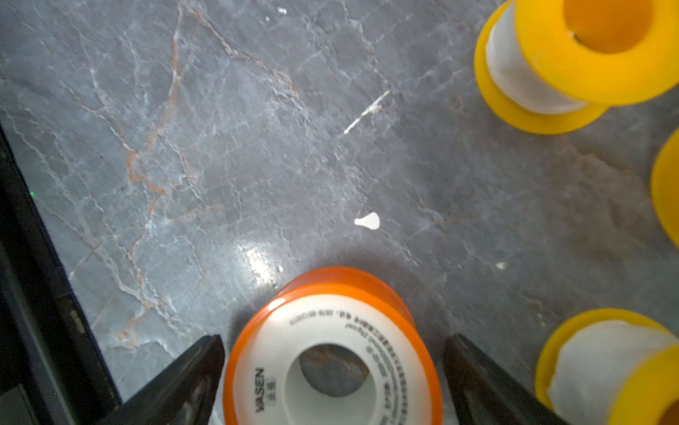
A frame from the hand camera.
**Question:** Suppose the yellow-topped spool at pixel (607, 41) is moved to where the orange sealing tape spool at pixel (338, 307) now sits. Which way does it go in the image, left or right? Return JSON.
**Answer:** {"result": "left"}

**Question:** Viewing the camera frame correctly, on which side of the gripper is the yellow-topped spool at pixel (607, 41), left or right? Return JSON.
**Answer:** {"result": "right"}

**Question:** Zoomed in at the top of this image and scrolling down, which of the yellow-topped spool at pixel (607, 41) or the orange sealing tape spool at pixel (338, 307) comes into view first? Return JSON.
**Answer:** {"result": "the yellow-topped spool"}

